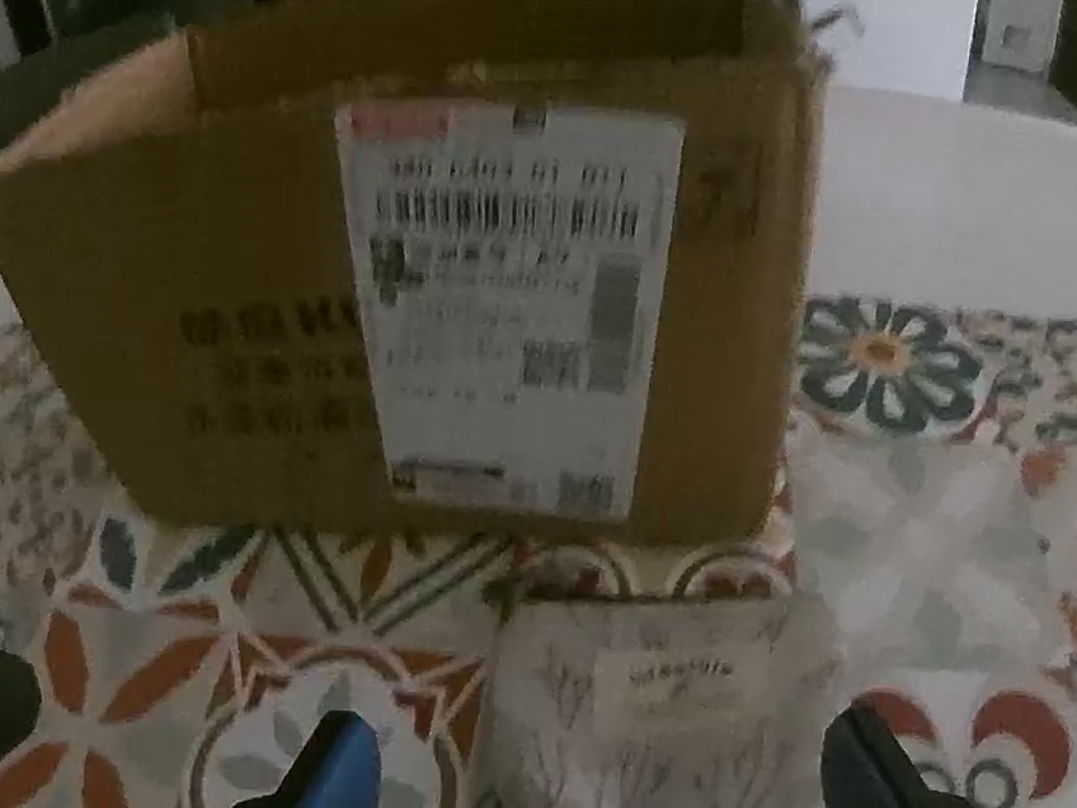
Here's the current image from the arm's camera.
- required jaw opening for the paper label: 7.4 cm
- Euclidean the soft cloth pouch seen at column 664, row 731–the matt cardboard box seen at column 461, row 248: 12.7 cm
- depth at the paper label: 18.3 cm
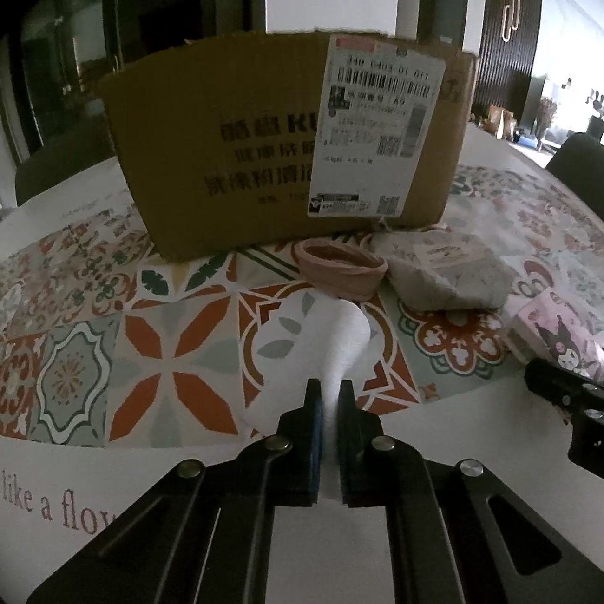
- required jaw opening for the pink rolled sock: 3.4 cm
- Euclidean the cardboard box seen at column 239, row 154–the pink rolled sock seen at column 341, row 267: 9.3 cm
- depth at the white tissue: 14.4 cm
